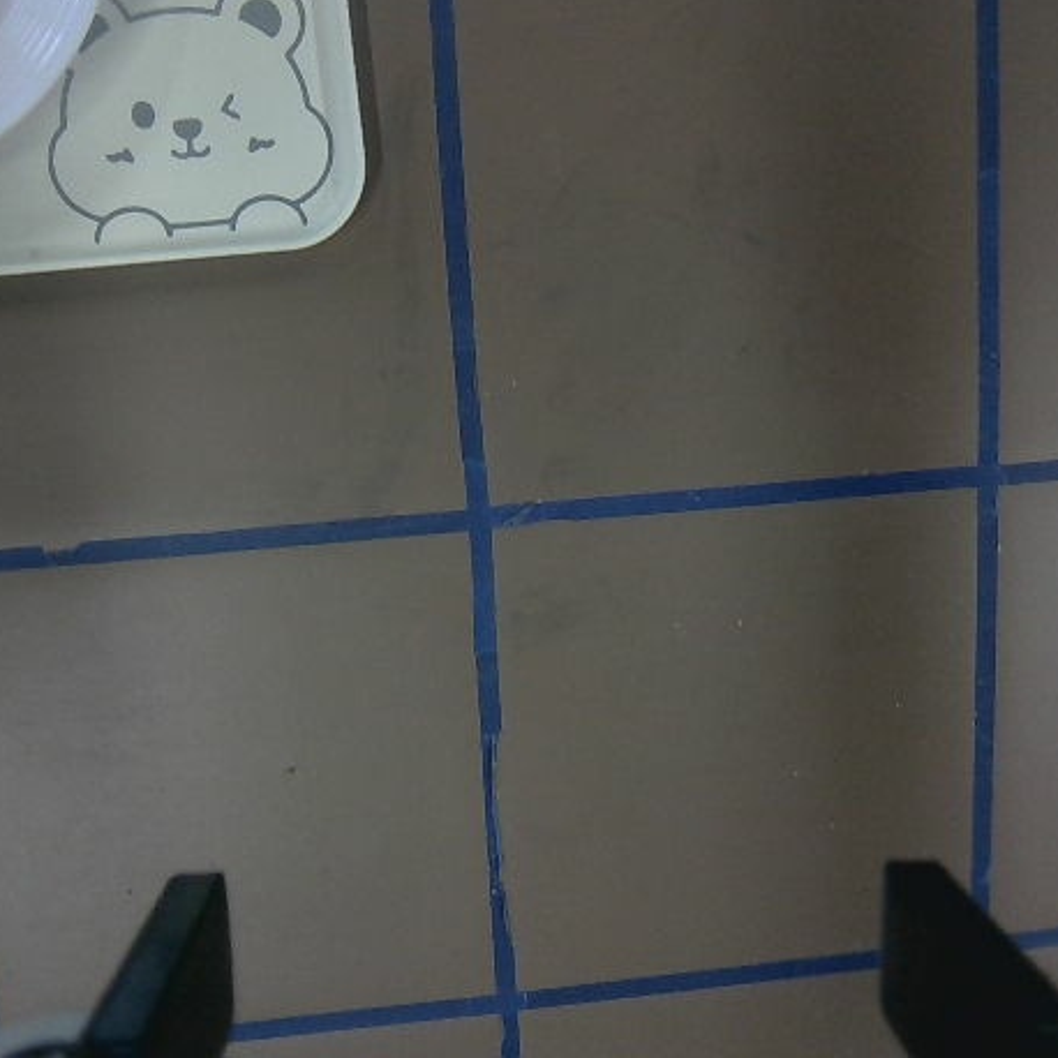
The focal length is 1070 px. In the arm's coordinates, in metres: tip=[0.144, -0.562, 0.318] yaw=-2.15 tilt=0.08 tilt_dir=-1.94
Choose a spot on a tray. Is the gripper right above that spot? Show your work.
Tray: pixel (199, 128)
Where the gripper would land: (440, 565)
Gap right in the picture ≈ -0.095 m
Gap up in the picture ≈ 0.189 m
Picture right, in the arm's axes = (cos(yaw), sin(yaw)) = (cos(-2.15), sin(-2.15)) = (-0.547, -0.837)
Picture up, in the arm's axes = (-sin(yaw), cos(yaw)) = (0.837, -0.547)
Move = gap right × picture right + gap up × picture up = -0.095 × (-0.547, -0.837) + 0.189 × (0.837, -0.547) = (0.210, -0.024) m
Goal = tip + move = (0.144, -0.562) + (0.210, -0.024) = (0.354, -0.586) m
Length of the move = √(0.210² + (-0.024)²) = 0.211 m
Lined up (within 0.02 m)? 0.211 ≥ 0.02, so no
